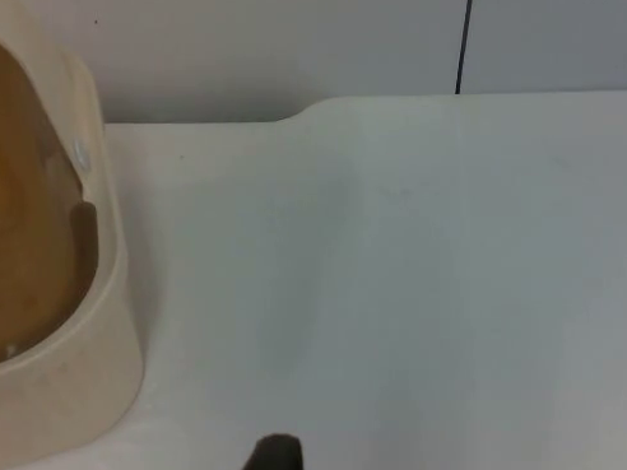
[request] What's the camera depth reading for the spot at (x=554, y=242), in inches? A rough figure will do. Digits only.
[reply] 23
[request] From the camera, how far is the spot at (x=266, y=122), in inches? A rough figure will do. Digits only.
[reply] 27
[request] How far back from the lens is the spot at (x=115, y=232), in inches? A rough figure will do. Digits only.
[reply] 17
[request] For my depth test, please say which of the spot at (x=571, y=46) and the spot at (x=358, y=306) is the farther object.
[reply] spot at (x=571, y=46)
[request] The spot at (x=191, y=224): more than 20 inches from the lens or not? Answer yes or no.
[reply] Yes
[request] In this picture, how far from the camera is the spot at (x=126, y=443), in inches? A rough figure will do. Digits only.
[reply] 19
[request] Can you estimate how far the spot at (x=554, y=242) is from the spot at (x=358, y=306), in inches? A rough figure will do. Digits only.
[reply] 6
